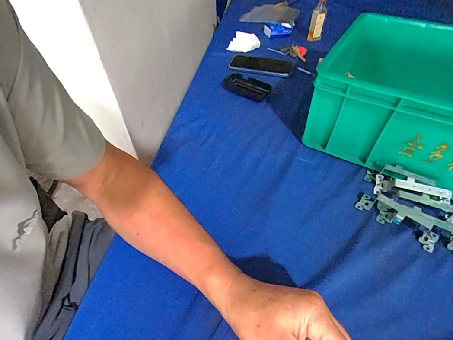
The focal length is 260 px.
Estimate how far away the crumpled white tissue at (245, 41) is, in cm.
76.0
